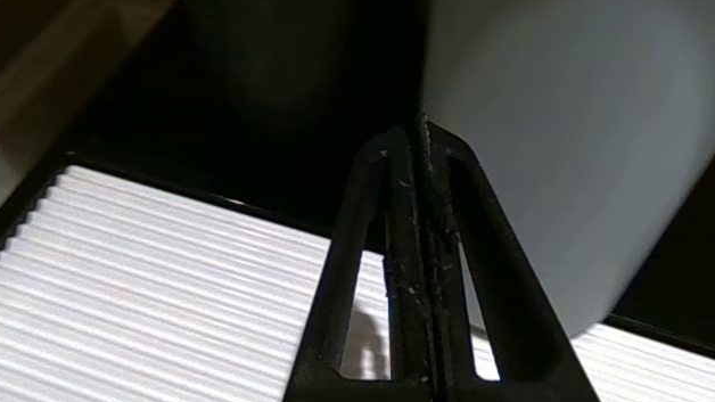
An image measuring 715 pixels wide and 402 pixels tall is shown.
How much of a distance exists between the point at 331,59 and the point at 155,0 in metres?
0.158

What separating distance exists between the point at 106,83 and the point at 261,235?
81 mm

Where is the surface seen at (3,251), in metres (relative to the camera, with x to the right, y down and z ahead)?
(-0.097, 0.014, 0.200)

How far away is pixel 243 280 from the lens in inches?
7.82

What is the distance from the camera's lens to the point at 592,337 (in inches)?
7.67

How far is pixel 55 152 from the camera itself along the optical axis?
8.75 inches

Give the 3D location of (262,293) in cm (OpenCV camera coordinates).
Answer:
(-2.6, 2.5, 19.7)

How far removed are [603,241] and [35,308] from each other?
142 millimetres

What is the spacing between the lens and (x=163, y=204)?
0.213 m

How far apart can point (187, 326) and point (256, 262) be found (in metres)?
0.026

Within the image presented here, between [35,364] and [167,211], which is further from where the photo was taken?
[167,211]

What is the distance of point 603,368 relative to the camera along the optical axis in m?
0.189

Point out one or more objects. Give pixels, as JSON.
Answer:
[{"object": "white cup", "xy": [624, 52]}]

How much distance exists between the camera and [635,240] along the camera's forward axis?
0.170 metres

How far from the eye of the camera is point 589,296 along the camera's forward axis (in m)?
0.181

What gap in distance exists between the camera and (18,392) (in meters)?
0.175

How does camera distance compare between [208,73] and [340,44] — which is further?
[208,73]

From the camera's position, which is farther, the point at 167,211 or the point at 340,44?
the point at 167,211
